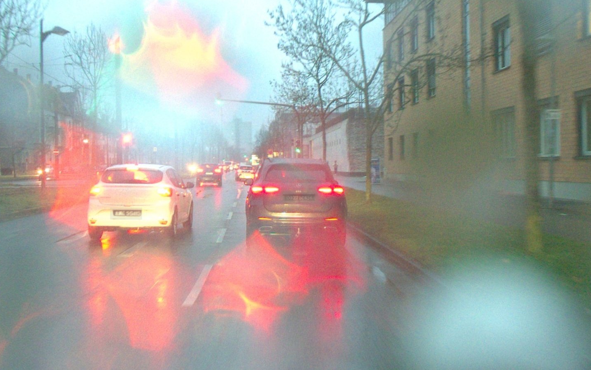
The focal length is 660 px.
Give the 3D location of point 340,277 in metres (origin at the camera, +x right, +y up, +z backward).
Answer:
(0.76, -1.50, -11.33)

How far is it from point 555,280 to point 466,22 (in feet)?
86.1

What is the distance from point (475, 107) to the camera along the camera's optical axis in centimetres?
3032

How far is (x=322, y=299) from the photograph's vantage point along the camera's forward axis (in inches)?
443

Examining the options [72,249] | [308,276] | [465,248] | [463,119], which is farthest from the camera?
[463,119]

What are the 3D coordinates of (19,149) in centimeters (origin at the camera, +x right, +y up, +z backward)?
(-2733, 340, -6682)

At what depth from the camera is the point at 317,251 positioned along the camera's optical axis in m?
11.4

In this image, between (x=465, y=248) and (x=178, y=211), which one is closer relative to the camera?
(x=465, y=248)

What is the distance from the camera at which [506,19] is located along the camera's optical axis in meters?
26.5

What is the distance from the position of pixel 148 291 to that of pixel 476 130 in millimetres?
21163

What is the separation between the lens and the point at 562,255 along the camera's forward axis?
9009 millimetres

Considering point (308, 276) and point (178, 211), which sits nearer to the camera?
point (308, 276)

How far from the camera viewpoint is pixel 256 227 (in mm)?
11299

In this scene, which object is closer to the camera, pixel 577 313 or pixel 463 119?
pixel 577 313

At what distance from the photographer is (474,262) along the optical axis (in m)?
9.16

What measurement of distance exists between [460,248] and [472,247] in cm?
29

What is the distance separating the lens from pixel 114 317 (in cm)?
1262

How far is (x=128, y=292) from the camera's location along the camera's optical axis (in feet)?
41.5

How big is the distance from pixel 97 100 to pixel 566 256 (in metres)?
29.8

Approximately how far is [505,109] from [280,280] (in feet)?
60.7

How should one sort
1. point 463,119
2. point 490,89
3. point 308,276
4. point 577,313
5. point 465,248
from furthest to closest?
1. point 463,119
2. point 490,89
3. point 308,276
4. point 465,248
5. point 577,313

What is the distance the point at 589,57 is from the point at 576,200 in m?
4.32

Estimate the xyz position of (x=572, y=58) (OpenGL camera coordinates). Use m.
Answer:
(8.97, 3.89, -20.99)
